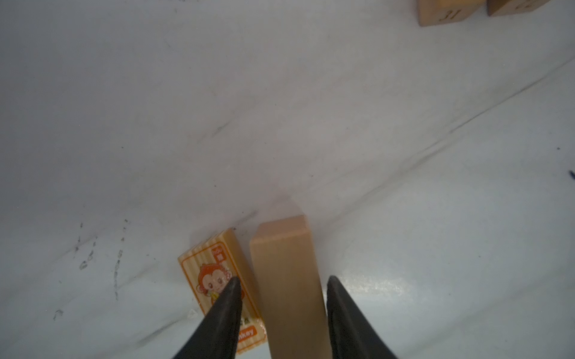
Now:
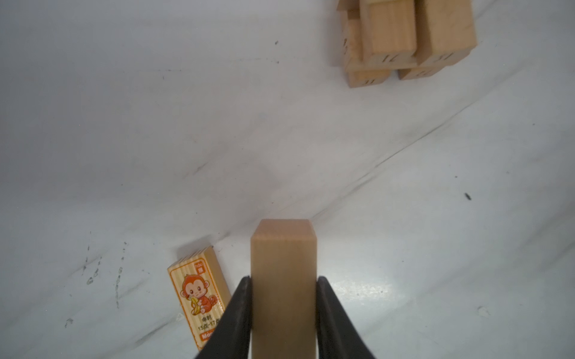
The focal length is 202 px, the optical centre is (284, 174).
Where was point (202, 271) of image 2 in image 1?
[222, 258]
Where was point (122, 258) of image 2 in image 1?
[122, 240]
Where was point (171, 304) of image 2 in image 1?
[182, 298]
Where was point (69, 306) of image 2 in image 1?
[58, 295]
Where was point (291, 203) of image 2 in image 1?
[336, 177]
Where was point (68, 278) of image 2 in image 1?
[57, 261]
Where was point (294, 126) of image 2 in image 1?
[344, 76]
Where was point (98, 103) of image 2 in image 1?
[92, 43]
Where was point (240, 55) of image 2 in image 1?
out of view
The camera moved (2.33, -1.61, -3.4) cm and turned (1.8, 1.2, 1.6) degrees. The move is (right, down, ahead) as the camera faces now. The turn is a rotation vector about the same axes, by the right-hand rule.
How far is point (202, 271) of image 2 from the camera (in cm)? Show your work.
In image 1: (222, 258)
Lens distortion: small
Corrected for the turn = (222, 258) rotated by (-1.8, -1.2, -1.6) degrees = (219, 268)
Parallax in x = 219 - 202 = 17 px
Pixels from centre = 219 - 284 = -65 px
Depth = (focal length * move right - pixels from centre * move ahead) / parallax = (202 * 2.33 - (-65) * (-3.4)) / 17 = (470.66 - 221) / 17 = 249.66 / 17 = 14.7 cm
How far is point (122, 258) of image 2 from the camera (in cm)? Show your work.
In image 1: (122, 240)
Lens distortion: small
Corrected for the turn = (122, 240) rotated by (-1.8, -1.2, -1.6) degrees = (115, 253)
Parallax in x = 115 - 122 = -7 px, too small to triangulate
Depth by eye: about 15.6 cm
